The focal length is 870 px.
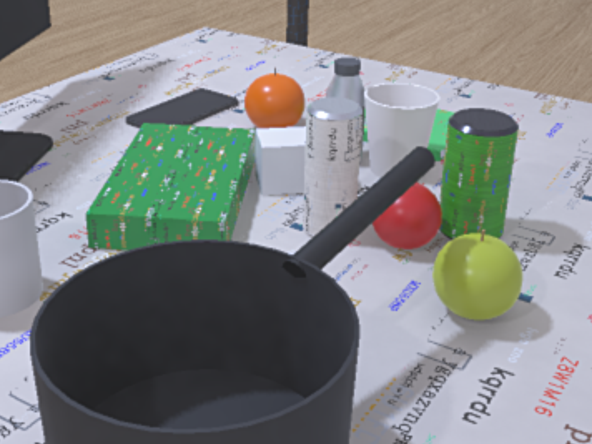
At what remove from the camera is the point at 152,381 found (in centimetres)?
65.6

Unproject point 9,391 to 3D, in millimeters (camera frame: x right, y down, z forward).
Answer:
(-213, 126, 647)

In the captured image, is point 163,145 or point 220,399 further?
point 163,145

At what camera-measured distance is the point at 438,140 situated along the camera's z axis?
105.4 centimetres

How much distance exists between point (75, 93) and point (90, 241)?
0.441 meters

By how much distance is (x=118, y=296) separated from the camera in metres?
0.613

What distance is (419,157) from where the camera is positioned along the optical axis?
69.4cm

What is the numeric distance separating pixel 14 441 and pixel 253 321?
186mm

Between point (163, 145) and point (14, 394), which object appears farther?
point (163, 145)

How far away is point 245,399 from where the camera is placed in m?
0.641

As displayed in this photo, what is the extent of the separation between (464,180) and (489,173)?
0.95 inches

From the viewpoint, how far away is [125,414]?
2.043ft

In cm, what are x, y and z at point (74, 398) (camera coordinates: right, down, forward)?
(-15.3, 12.1, 60.1)

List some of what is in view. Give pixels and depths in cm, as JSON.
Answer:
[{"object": "cup", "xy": [396, 123], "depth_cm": 94.0}, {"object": "box", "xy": [173, 187], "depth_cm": 86.8}, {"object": "pot", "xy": [200, 371], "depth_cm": 66.8}]

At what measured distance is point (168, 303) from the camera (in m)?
0.638

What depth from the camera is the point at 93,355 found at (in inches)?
24.09

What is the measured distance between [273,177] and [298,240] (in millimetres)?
103
